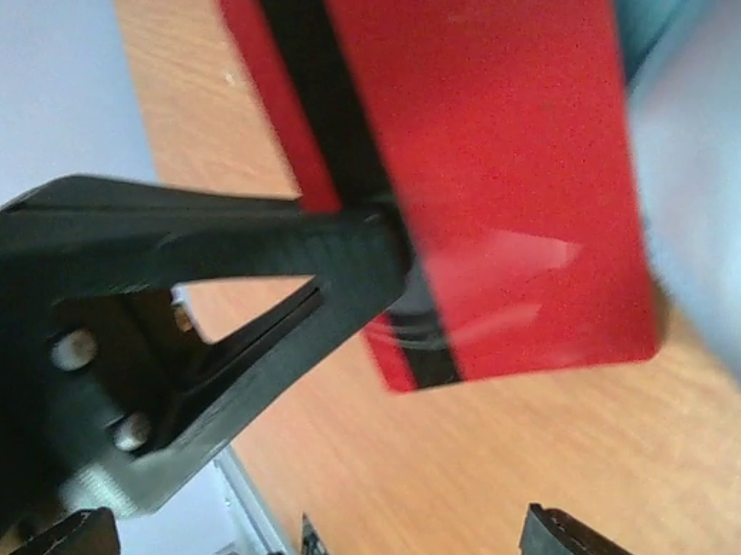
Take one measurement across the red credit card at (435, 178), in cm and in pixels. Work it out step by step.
Actual size ≈ 5.3 cm
Opposite edges: (303, 196), (627, 154)
Size in the image = √((627 − 303)² + (196 − 154)²) = 327 px
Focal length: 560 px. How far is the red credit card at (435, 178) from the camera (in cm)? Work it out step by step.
Depth = focal length × actual size ÷ size in the image = 560 × 5.3 ÷ 327 = 9.1 cm
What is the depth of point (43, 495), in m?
0.118
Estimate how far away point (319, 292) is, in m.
0.108
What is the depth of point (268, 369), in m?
0.112
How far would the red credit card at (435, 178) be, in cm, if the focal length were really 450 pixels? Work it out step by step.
Depth = focal length × actual size ÷ size in the image = 450 × 5.3 ÷ 327 = 7.3 cm
